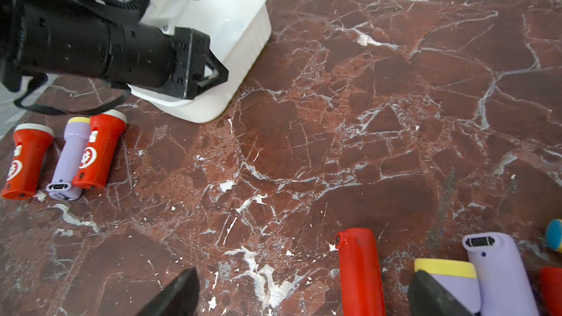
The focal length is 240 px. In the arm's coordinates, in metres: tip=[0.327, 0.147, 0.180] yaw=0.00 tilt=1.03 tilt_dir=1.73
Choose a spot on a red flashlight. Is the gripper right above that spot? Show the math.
Red flashlight: pixel (362, 291)
Going straight down, the gripper lands at: (341, 292)
Gap right in the picture ≈ 0.018 m
Gap up in the picture ≈ 0.000 m
Picture right, in the arm's axes = (cos(yaw), sin(yaw)) = (cos(0.00), sin(0.00)) = (1.000, 0.000)
Picture up, in the arm's axes = (-sin(yaw), cos(yaw)) = (0.000, 1.000)
Move = gap right * picture right + gap up * picture up = 0.018 * (1.000, 0.000) + 0.000 * (0.000, 1.000) = (0.018, 0.000) m
New position = tip + move = (0.327, 0.147) + (0.018, 0.000) = (0.345, 0.147) m
Length of the move = sqrt(0.018^2 + 0.000^2) = 0.018 m
Lined up (within 0.02 m)? 0.018 < 0.02, so yes
